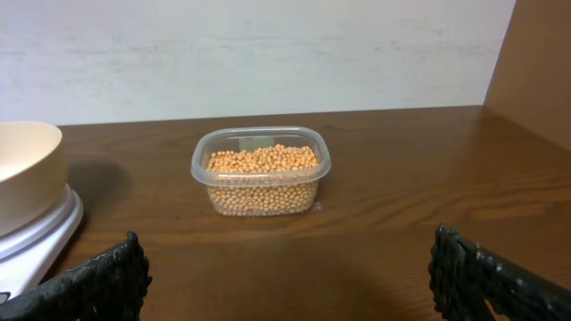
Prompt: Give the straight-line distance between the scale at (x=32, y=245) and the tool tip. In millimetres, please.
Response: 313 millimetres.

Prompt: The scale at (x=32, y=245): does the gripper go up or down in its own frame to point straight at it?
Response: Down.

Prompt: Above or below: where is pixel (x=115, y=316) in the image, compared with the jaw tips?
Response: Below.

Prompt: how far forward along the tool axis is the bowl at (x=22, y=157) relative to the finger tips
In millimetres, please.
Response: 237 millimetres.

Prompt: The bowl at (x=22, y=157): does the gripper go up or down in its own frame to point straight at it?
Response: Down.

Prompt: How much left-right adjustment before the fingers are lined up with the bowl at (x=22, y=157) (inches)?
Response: 12.3 inches left.

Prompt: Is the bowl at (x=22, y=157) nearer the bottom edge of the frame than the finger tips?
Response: No.

